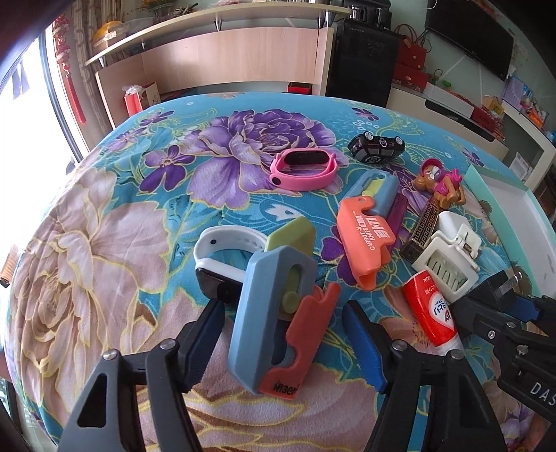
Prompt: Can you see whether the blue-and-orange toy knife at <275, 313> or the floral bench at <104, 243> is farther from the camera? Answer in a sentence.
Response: From the camera's viewpoint, the farther of the blue-and-orange toy knife at <275, 313> and the floral bench at <104, 243> is the floral bench.

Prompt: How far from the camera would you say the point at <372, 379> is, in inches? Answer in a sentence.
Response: The point at <372, 379> appears at a camera distance of 2.7 in.

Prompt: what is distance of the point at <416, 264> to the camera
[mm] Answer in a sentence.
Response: Seen from the camera, the point at <416, 264> lies at a depth of 140 mm.

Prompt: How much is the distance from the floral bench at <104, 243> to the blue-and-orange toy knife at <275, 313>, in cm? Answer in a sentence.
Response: Between the floral bench at <104, 243> and the blue-and-orange toy knife at <275, 313>, the distance is 16.7 cm.

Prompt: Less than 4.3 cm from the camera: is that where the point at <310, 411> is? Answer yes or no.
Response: no

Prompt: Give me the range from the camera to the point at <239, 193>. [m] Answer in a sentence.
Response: From where the picture was taken, the point at <239, 193> is about 0.179 m away.

